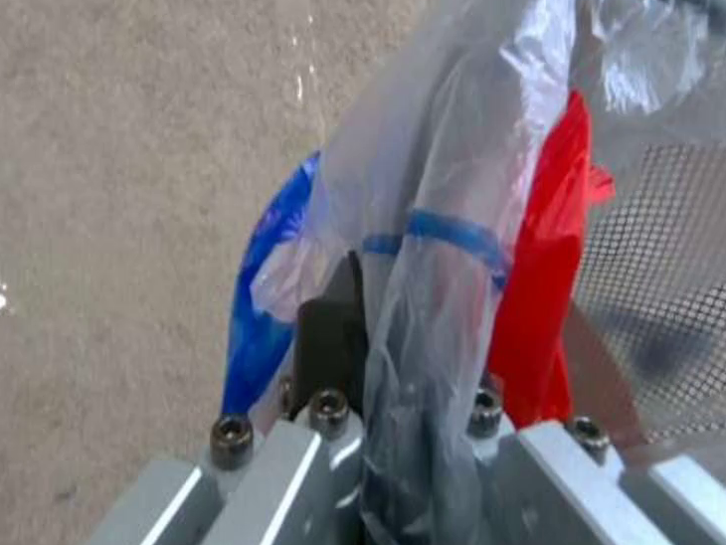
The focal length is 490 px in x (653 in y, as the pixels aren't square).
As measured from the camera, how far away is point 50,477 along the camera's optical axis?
13.26 inches

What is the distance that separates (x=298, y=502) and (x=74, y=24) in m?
0.469

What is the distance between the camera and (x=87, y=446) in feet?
1.159

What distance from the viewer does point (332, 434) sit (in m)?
0.093

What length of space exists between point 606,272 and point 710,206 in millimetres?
37

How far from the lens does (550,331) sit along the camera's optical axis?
0.119m

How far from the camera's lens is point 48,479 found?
13.23 inches

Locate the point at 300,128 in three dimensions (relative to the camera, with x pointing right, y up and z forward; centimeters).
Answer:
(-6.6, 11.5, 51.8)

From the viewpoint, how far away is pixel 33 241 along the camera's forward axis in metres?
0.366

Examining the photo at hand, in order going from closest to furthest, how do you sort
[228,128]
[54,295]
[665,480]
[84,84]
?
[665,480] < [54,295] < [84,84] < [228,128]

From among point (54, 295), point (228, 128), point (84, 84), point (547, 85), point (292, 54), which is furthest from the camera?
point (292, 54)

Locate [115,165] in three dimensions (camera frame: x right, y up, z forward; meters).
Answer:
(-0.216, 0.071, 0.412)

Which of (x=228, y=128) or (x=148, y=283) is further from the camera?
(x=228, y=128)

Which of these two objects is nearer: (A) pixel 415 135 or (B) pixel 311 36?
(A) pixel 415 135

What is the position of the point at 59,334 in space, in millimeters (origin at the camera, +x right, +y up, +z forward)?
(-238, -36, 361)

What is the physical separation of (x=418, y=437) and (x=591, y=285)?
0.134 metres

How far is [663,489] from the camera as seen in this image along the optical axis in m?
0.078

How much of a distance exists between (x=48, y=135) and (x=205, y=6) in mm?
188

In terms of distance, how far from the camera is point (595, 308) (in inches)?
8.02

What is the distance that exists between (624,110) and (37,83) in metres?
0.445

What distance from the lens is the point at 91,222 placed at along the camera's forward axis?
1.284ft

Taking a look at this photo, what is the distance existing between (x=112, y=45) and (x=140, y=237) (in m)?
0.142
